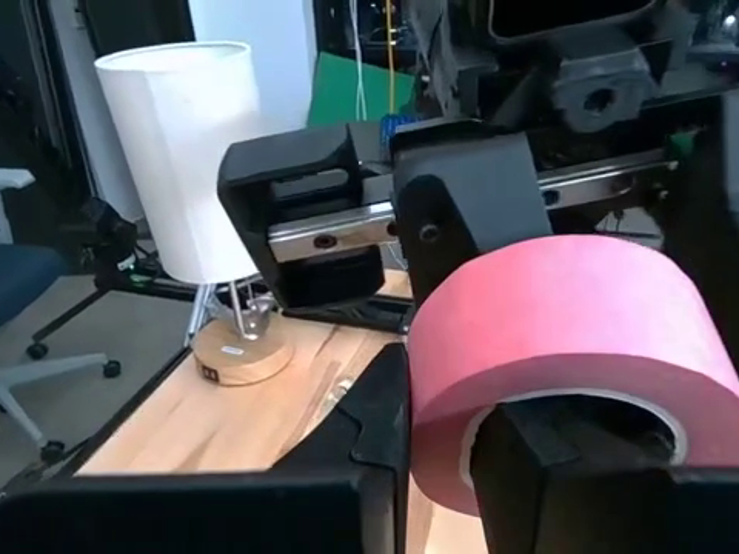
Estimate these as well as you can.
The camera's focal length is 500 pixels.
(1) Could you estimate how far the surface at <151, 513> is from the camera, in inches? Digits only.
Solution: 1.4
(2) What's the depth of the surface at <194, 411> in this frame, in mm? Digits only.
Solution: 656
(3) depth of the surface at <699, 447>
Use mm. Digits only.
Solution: 80
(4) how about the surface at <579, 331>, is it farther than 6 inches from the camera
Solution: No
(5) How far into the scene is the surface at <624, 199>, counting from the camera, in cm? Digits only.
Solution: 13.8
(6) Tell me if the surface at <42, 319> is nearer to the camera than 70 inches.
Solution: No
